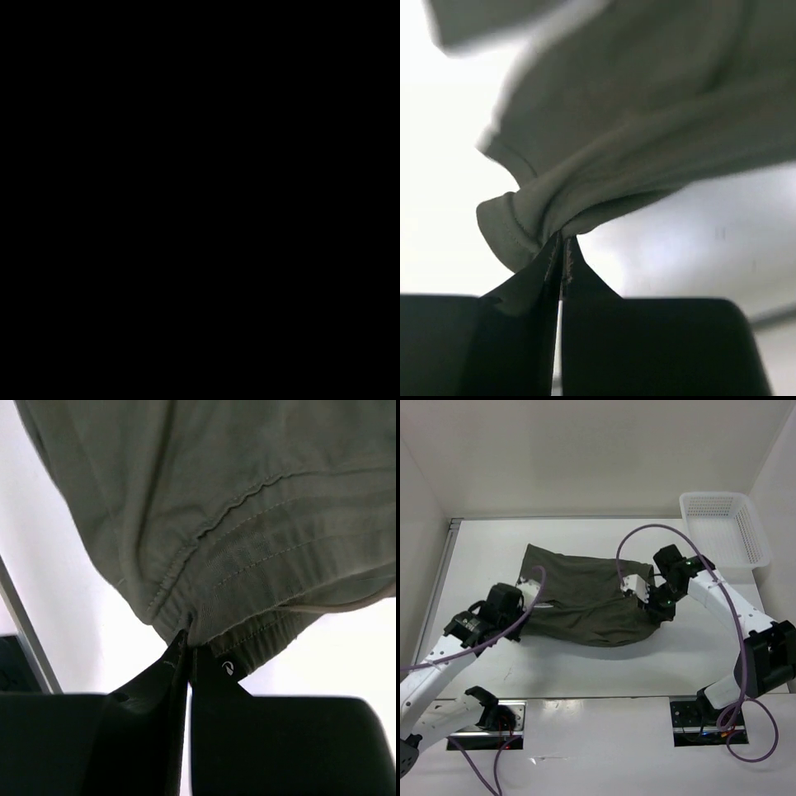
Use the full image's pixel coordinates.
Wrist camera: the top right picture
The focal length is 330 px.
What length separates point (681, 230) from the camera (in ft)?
0.922

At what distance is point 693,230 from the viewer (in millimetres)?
280

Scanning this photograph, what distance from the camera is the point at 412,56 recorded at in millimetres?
283

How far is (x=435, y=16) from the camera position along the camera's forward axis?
0.270 meters

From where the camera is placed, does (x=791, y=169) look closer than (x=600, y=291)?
No

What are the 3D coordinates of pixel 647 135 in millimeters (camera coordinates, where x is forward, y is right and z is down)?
(220, 33, -42)

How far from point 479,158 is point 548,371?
0.846 feet

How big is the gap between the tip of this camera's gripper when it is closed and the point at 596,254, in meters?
0.152

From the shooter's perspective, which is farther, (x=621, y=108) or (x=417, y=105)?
(x=417, y=105)

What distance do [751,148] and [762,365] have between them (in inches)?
8.79

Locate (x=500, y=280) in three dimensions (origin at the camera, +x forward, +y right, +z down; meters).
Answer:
(0.317, -0.097, 0.082)

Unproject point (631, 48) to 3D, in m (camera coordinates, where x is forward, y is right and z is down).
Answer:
(0.244, 0.025, -0.112)

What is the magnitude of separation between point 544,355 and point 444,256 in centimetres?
30.4

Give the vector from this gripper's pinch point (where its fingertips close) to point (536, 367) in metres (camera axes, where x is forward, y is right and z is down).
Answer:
(-0.087, 0.004, 0.015)

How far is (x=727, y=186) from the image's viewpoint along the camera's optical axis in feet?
0.880

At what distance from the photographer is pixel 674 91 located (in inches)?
9.35

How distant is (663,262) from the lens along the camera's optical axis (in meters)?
0.289

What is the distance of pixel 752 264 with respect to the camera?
0.914 feet

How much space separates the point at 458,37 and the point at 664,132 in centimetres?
19.7

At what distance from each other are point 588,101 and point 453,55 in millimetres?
132

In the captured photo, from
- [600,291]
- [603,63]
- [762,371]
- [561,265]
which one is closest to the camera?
[762,371]

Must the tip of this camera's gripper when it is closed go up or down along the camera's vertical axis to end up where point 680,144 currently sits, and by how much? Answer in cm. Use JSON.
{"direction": "up", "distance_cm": 5.4}

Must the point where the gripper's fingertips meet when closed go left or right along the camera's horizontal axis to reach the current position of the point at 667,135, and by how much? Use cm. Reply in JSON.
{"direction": "right", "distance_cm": 6.2}

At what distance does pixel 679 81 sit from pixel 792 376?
26.6cm

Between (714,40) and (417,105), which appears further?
(417,105)

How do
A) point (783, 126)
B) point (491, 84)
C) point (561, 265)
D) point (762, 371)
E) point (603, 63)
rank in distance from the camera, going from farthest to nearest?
1. point (491, 84)
2. point (603, 63)
3. point (783, 126)
4. point (561, 265)
5. point (762, 371)

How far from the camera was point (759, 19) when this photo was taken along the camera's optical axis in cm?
22.7
